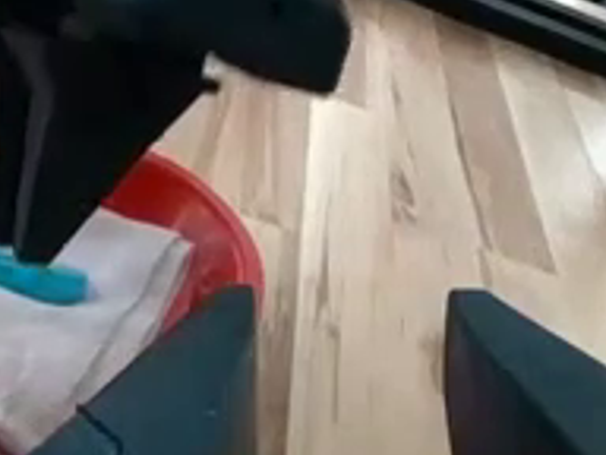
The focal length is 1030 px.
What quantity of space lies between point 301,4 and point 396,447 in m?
0.179

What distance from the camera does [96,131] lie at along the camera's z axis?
0.995 feet

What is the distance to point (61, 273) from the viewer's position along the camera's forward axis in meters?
0.341

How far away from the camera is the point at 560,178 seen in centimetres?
60.9

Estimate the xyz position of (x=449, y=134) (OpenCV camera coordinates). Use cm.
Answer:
(8.5, -5.5, 60.0)

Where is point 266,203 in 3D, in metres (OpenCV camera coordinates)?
(-0.017, -0.011, 0.465)

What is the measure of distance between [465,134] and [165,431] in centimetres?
54.9

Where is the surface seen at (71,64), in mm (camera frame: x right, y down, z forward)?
(-66, -46, 286)

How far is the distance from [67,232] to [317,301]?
5.27 inches

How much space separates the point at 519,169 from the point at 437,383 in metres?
0.226

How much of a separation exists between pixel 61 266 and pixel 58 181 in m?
0.048

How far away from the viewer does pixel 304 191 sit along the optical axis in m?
0.486

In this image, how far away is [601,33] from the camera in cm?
82.1

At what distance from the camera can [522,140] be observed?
2.089 feet

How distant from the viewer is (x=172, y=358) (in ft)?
0.284

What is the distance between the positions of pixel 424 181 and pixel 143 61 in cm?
27.0

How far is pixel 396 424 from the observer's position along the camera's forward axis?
378 millimetres

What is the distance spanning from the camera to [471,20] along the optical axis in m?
0.775
